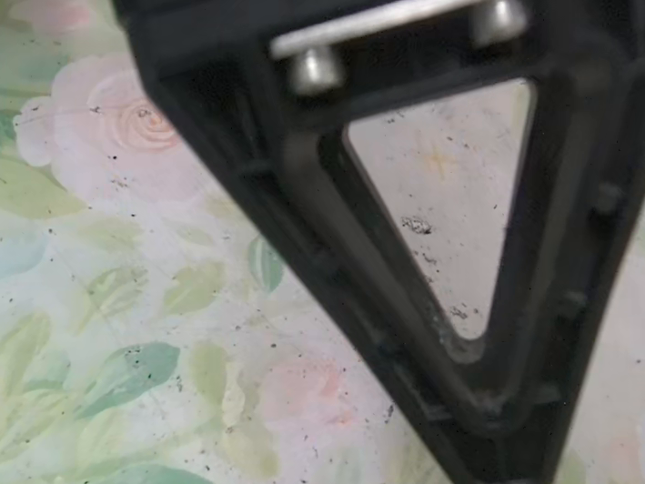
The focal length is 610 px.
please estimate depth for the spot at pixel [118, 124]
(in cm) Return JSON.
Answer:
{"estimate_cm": 35.0}
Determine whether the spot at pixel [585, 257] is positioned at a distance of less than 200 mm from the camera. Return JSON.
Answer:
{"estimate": true}
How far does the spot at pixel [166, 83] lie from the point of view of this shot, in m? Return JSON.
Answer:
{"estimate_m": 0.067}
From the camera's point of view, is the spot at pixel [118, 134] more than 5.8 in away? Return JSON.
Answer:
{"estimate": true}
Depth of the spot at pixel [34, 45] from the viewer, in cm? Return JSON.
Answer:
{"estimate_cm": 37.3}
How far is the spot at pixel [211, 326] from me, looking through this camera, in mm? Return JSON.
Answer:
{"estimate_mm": 286}
